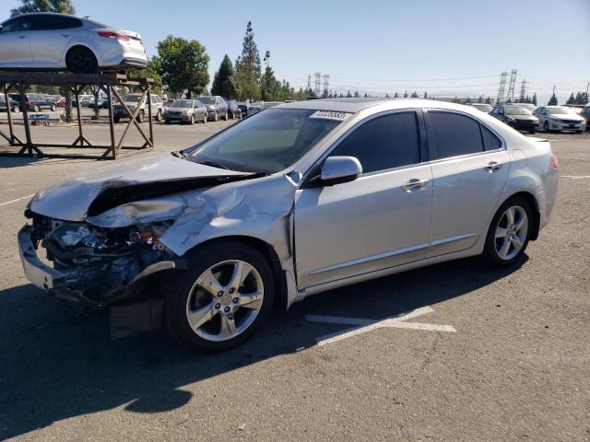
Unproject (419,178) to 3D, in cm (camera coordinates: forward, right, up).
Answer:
(400, 104, 36)

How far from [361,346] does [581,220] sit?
17.1ft

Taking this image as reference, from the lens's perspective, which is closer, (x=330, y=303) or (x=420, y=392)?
(x=420, y=392)

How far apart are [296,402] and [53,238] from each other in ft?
6.47

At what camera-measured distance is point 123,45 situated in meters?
11.6

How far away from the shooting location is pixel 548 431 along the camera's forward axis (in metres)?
2.61

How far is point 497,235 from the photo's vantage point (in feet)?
15.6

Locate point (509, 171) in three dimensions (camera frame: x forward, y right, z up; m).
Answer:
(4.62, 2.06, 0.47)

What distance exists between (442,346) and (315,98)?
115 inches

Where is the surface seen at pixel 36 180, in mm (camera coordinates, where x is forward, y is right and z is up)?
(9359, -5026, 779)

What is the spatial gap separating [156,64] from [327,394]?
5432cm

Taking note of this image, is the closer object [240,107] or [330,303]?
[330,303]

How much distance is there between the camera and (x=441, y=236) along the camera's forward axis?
13.9ft

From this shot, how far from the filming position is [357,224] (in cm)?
365

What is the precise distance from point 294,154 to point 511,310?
2263 mm

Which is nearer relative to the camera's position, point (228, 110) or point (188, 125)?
point (188, 125)

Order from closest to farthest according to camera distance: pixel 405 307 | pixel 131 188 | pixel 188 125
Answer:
pixel 131 188 → pixel 405 307 → pixel 188 125

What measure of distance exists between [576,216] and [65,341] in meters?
7.03

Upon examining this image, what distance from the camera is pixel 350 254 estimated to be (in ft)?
12.2

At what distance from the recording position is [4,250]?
17.1 ft

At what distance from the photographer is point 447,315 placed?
3.98 meters

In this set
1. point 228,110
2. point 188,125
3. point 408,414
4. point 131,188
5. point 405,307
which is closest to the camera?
point 408,414

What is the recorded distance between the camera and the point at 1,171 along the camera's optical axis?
10469 millimetres
